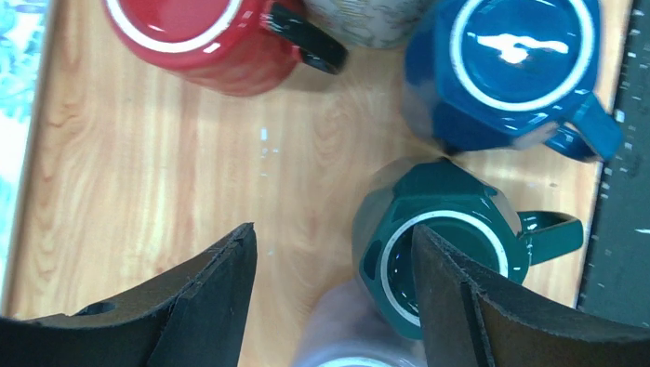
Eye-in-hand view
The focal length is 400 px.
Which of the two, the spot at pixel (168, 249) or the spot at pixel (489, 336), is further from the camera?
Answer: spot at pixel (168, 249)
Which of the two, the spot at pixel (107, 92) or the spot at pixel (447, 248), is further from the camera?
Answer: spot at pixel (107, 92)
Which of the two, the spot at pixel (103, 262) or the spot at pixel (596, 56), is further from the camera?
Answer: spot at pixel (103, 262)
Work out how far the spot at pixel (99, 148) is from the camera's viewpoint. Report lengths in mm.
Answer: 291
